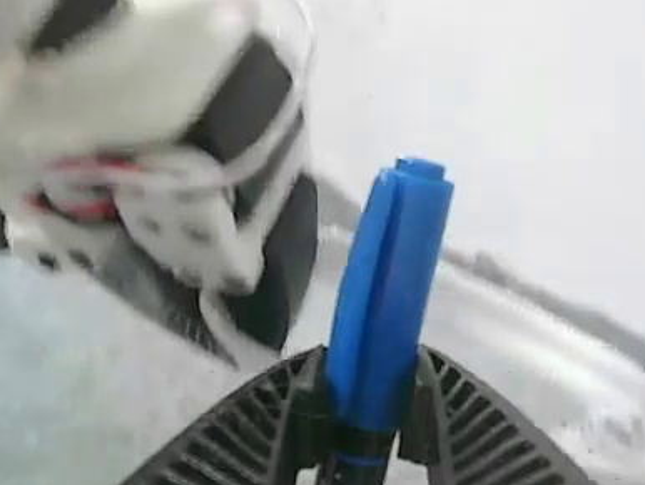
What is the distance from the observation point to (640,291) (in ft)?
1.474

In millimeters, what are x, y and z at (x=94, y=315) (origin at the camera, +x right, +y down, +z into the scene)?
(-144, 46, 507)

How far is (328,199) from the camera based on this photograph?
0.646 metres

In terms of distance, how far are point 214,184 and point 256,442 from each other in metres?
0.056

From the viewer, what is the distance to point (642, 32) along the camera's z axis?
1.320 ft

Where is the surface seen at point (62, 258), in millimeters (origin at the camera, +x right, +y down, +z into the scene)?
(-59, 3, 182)

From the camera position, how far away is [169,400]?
431 millimetres

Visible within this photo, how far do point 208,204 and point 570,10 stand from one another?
0.358m

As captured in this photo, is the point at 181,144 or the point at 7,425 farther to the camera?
the point at 7,425

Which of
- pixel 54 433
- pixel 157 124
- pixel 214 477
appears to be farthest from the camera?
pixel 54 433

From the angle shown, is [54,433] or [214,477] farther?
[54,433]

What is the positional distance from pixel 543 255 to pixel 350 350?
41.2 centimetres

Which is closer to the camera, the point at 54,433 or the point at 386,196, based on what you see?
the point at 386,196

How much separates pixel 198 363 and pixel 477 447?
14.67 inches

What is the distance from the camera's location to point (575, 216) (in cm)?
47.2

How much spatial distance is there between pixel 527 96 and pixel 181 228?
0.370 meters

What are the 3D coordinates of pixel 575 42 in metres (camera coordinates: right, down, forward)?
(0.152, -0.121, 0.437)

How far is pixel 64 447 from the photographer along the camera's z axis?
405 mm

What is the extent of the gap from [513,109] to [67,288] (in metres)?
0.324

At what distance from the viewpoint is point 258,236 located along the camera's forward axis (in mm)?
161

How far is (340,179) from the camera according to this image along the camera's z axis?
659 millimetres

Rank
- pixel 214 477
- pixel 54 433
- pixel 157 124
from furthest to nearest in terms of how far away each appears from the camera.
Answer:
pixel 54 433 > pixel 157 124 > pixel 214 477

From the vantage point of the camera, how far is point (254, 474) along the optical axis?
100 mm
